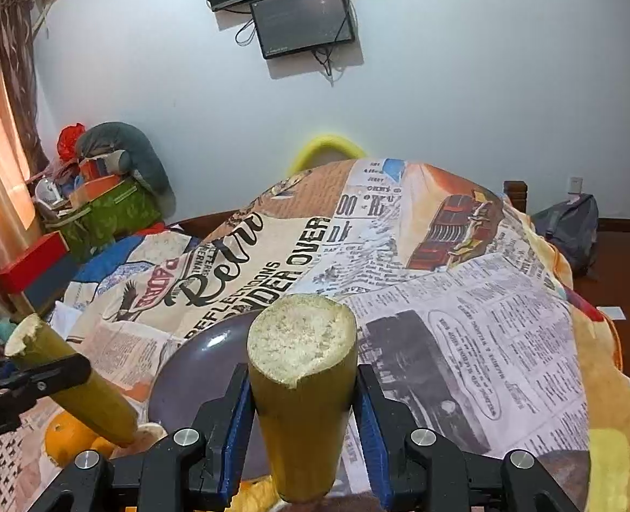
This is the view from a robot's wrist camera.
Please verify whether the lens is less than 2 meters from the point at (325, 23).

yep

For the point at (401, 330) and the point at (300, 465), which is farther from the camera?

the point at (401, 330)

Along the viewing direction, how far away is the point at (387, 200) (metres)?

Estimated at 0.610 meters.

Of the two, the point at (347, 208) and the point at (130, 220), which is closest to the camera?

The point at (347, 208) is nearer the lens.

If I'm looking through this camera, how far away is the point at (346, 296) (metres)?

It's about 0.380 meters away.

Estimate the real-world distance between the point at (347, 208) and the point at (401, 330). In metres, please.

About 0.340 meters.

